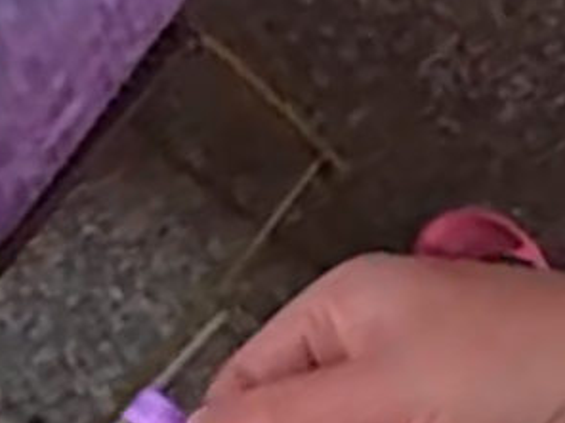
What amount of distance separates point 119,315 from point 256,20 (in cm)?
28.7

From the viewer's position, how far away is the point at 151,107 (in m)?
1.28

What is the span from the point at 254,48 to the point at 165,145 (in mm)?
117

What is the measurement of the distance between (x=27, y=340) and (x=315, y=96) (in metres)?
0.30

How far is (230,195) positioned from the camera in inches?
49.18

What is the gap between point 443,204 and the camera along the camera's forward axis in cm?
121.0

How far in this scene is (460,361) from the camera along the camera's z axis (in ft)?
1.18

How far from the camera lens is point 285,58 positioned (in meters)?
1.30

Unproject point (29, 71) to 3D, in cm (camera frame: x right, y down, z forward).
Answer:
(-12.7, -7.1, 78.1)

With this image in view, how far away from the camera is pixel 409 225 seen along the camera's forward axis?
3.935 ft

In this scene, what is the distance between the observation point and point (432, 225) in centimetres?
114.6

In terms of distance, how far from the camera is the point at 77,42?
2.603 feet

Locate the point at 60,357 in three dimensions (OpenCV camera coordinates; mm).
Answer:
(-173, 115, 1210)

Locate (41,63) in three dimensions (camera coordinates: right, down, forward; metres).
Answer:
(-0.122, -0.075, 0.785)

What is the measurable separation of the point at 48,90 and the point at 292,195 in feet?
1.49

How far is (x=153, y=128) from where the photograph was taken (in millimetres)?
1280

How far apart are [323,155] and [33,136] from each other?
427mm

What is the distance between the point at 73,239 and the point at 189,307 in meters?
0.12
